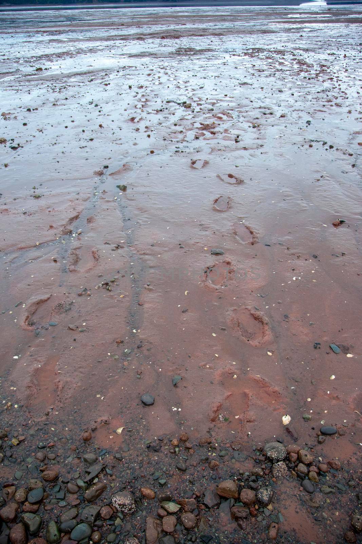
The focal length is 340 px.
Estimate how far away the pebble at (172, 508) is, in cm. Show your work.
Edges: (162, 502), (178, 511)
True size ≈ 12.3 cm
Apparent size = √((178 - 162)² + (511 - 502)²) = 18 px
Depth = focal length · true size / apparent size = 340 · 12.3 / 18 = 232.3 cm
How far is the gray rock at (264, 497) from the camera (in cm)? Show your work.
Edges: (265, 486), (265, 505)
True size ≈ 13.1 cm
Apparent size = 505 - 486 = 19 px
Depth = focal length · true size / apparent size = 340 · 13.1 / 19 = 234.4 cm
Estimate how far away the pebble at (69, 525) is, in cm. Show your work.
Edges: (59, 529), (77, 523)
True size ≈ 12.1 cm
Apparent size = √((77 - 59)² + (529 - 523)²) = 19 px
Depth = focal length · true size / apparent size = 340 · 12.1 / 19 = 216.5 cm
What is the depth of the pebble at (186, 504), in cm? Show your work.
Edges: (176, 502), (196, 502)
True size ≈ 13.2 cm
Apparent size = 196 - 176 = 20 px
Depth = focal length · true size / apparent size = 340 · 13.2 / 20 = 224.4 cm
